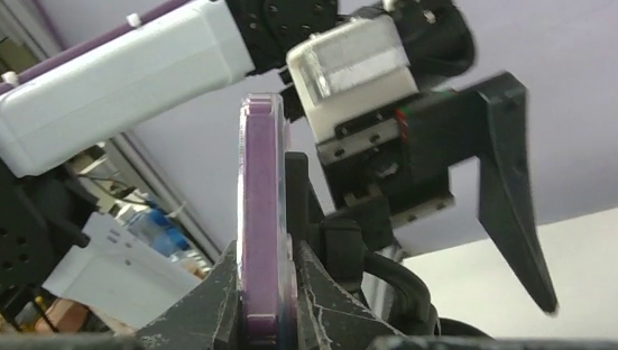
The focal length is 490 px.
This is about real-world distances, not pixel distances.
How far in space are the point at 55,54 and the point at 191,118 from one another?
20.2 centimetres

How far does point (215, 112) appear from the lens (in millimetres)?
668

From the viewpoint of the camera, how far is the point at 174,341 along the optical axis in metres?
0.071

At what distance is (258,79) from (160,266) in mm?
309

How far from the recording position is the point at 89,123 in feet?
1.005

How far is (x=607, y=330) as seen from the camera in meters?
0.449

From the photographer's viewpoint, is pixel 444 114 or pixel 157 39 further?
pixel 157 39

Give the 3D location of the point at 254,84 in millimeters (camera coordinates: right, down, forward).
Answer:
(-72, -117, 630)

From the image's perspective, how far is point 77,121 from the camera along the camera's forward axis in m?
0.305

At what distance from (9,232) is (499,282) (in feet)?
1.601

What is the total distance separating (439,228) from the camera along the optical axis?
0.697 metres

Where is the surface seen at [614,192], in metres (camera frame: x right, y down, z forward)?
(0.364, 0.021, 0.604)

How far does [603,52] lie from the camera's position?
20.62 inches

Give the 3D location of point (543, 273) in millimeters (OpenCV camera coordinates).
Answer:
(119, 50, 254)

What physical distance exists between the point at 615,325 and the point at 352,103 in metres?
0.367

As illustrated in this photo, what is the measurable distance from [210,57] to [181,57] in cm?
1.8

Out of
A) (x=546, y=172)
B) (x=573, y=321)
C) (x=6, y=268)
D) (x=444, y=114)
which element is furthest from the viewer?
(x=546, y=172)

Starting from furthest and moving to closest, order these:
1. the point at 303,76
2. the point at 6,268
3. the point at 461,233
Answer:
the point at 461,233
the point at 6,268
the point at 303,76

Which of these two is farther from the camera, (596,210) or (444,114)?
(596,210)

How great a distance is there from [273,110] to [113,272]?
285 millimetres

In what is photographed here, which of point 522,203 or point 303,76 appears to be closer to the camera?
point 303,76

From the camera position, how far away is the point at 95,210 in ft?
1.259

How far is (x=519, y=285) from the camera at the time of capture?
537mm
